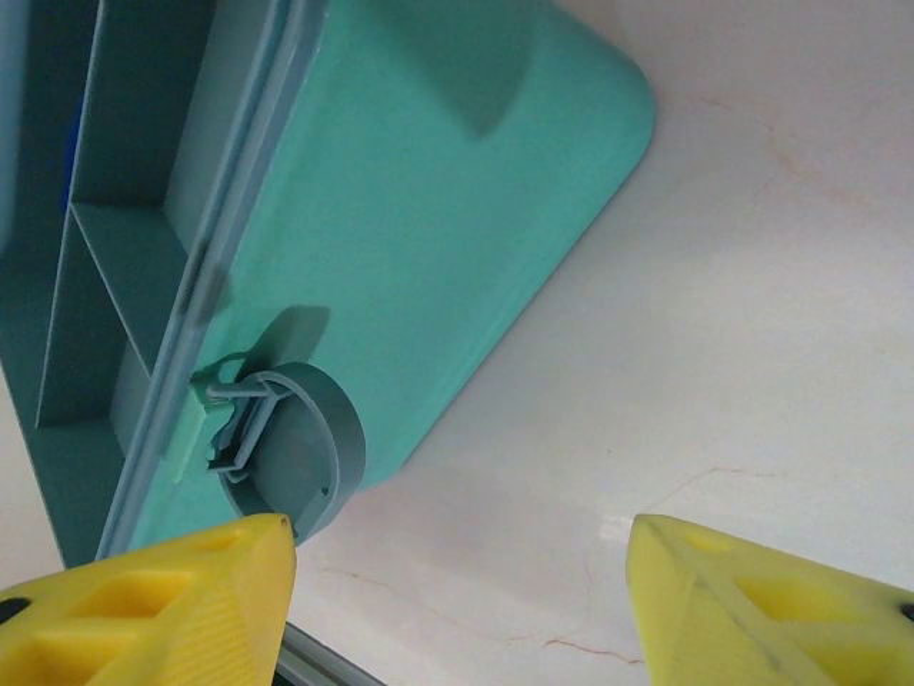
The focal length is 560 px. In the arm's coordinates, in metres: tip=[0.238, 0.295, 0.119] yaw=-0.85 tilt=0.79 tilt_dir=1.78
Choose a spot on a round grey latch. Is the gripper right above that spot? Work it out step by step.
Round grey latch: pixel (290, 449)
Going straight down, the gripper lands at: (690, 424)
Offset right in the image: about -0.055 m
Offset up in the image: about 0.003 m
Image right, in the arm's axes = (cos(yaw), sin(yaw)) = (cos(-0.85), sin(-0.85)) = (0.660, -0.751)
Image up, in the arm's axes = (-sin(yaw), cos(yaw)) = (0.751, 0.660)
Move = offset right * image right + offset up * image up = -0.055 * (0.660, -0.751) + 0.003 * (0.751, 0.660) = (-0.034, 0.043) m
Goal = tip + move = (0.238, 0.295) + (-0.034, 0.043) = (0.204, 0.338) m
Distance to move = sqrt((-0.034)^2 + 0.043^2) = 0.055 m
Lined up (within 0.02 m)? 0.055 >= 0.02, so no
